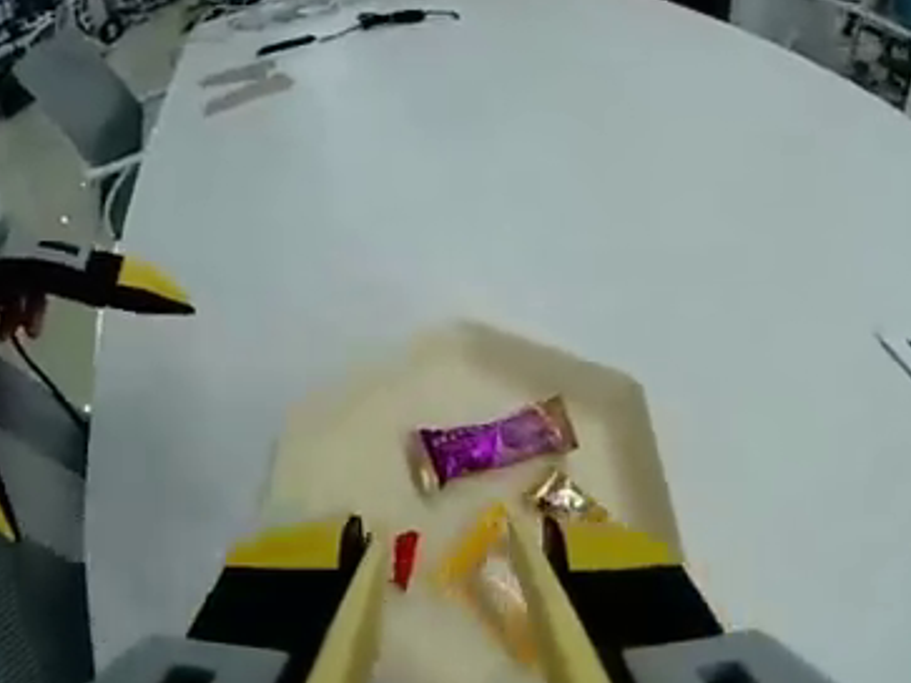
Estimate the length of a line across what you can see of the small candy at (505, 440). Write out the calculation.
Physical size ≈ 8.8 cm
Endpoints: (415, 463), (571, 425)
Size in pixels = √((571 − 415)² + (463 − 425)²) = 161 px
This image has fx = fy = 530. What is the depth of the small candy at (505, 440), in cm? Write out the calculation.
Depth = focal length × physical size ÷ size in pixels = 530 × 8.8 ÷ 161 = 29.0 cm
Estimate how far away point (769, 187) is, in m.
0.48
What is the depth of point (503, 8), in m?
1.06
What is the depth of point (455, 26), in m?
0.95
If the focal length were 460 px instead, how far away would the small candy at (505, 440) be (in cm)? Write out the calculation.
Depth = focal length × physical size ÷ size in pixels = 460 × 8.8 ÷ 161 = 25.1 cm
